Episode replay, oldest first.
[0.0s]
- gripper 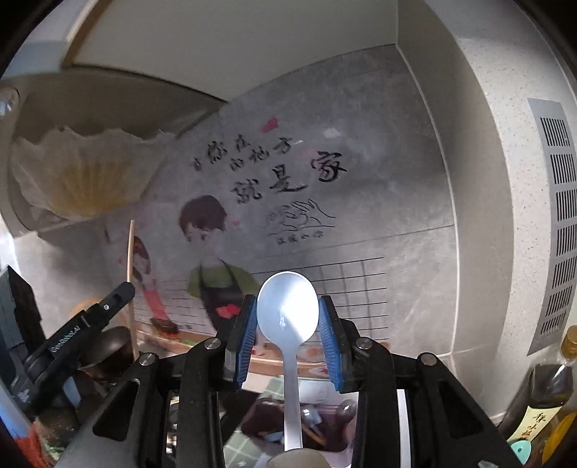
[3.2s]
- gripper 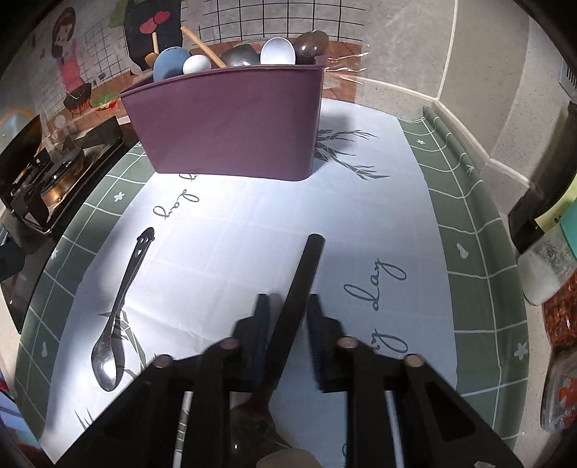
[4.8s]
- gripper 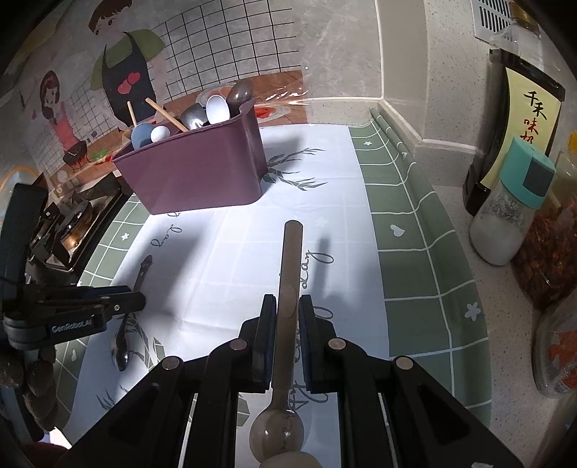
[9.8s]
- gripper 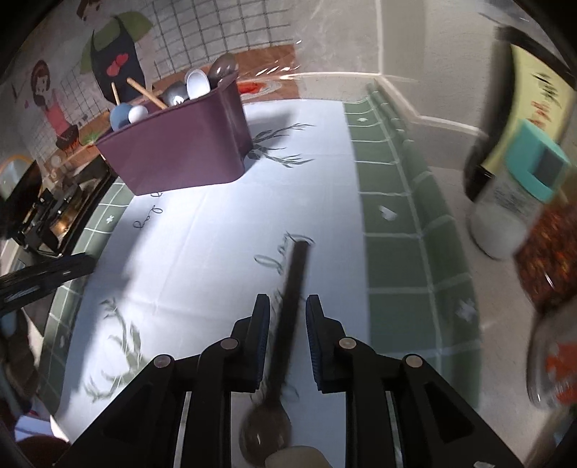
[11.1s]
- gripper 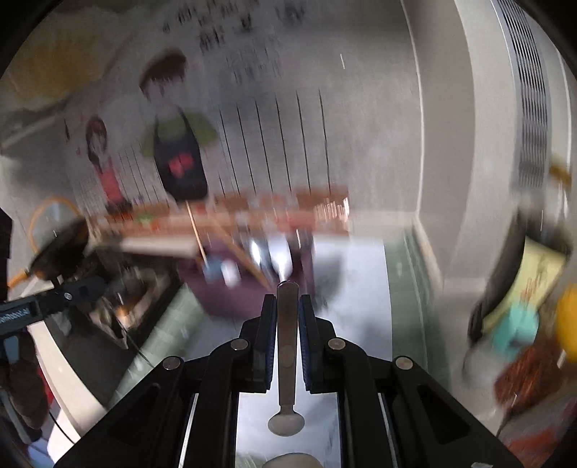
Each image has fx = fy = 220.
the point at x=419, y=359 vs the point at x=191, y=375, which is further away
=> The point at x=419, y=359 is more distant.
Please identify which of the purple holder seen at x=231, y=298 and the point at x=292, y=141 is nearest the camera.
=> The purple holder seen at x=231, y=298 is nearer the lens.
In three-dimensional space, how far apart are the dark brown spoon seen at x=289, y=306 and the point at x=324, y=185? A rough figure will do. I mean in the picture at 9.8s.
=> Around 12 cm.
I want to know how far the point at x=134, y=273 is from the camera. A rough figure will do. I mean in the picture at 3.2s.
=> It's 14 cm away.
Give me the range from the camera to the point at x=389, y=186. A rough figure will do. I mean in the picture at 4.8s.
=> The camera is 23 cm from the point at x=389, y=186.
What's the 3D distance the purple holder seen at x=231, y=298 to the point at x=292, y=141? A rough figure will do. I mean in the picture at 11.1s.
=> It's about 30 cm.
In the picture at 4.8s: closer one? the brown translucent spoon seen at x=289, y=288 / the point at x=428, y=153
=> That would be the brown translucent spoon seen at x=289, y=288.
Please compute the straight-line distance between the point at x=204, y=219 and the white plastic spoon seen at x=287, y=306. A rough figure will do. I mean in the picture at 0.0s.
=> ~42 cm
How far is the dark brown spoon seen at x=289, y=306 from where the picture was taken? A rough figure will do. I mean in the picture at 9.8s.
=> Around 15 cm.
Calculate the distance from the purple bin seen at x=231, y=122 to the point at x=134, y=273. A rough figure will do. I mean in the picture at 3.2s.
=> The distance is about 14 cm.
